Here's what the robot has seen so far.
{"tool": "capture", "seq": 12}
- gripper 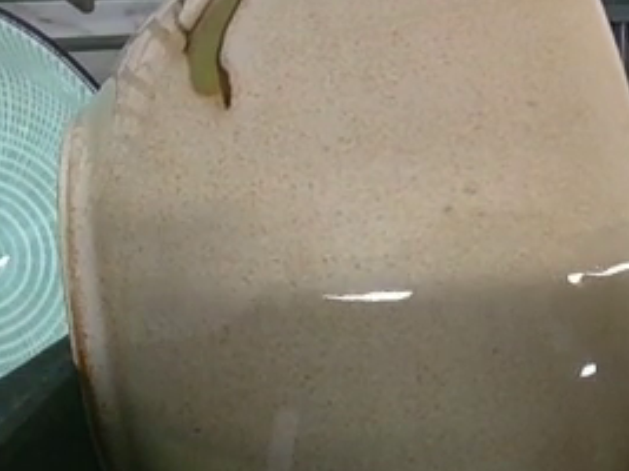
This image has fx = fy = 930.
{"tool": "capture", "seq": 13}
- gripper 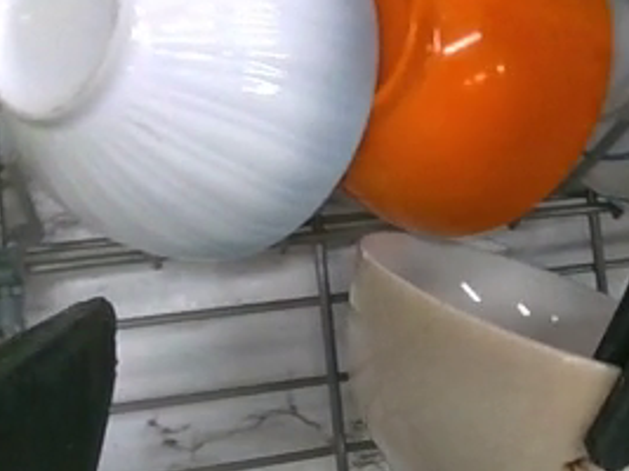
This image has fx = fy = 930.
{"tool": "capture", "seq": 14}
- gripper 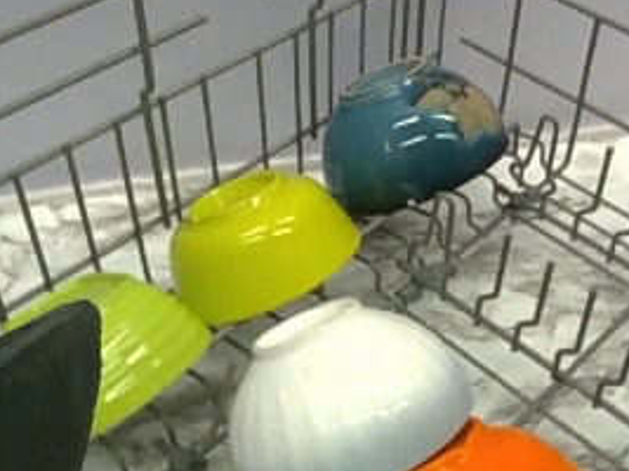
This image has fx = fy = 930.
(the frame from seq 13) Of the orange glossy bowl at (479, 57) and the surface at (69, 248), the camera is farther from the surface at (69, 248).
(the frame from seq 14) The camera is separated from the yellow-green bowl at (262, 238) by 0.500 meters.
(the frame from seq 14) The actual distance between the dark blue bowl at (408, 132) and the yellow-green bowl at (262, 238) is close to 0.112 meters.
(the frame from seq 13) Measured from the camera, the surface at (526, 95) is 0.258 meters away.
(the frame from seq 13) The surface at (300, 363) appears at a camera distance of 0.369 meters.
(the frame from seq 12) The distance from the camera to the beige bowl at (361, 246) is 0.096 meters.
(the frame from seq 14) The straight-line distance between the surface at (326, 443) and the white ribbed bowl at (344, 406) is 0.017 meters.
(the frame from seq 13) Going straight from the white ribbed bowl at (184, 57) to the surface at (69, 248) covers 0.152 meters.
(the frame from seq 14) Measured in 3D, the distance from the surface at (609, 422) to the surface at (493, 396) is 0.071 meters.
